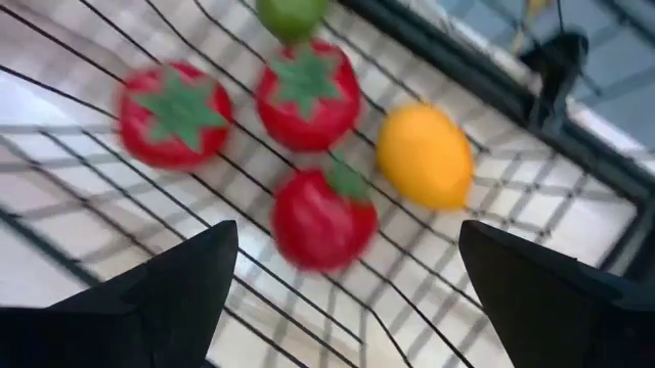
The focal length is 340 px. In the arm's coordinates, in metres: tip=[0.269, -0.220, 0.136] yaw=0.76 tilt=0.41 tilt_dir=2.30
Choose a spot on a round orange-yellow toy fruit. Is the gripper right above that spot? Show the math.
Round orange-yellow toy fruit: pixel (425, 156)
Going straight down, the gripper lands at: (341, 220)
Gap right in the image ≈ 0.051 m
Gap up in the image ≈ 0.037 m
Image right, in the arm's axes = (cos(yaw), sin(yaw)) = (cos(0.76), sin(0.76)) = (0.725, 0.689)
Image up, in the arm's axes = (-sin(yaw), cos(yaw)) = (-0.689, 0.725)
Move = gap right × image right + gap up × image up = 0.051 × (0.725, 0.689) + 0.037 × (-0.689, 0.725) = (0.011, 0.062) m
New position = tip + move = (0.269, -0.220) + (0.011, 0.062) = (0.280, -0.158) m
Length of the move = √(0.011² + 0.062²) = 0.063 m
Lined up (within 0.02 m)? 0.063 ≥ 0.02, so no
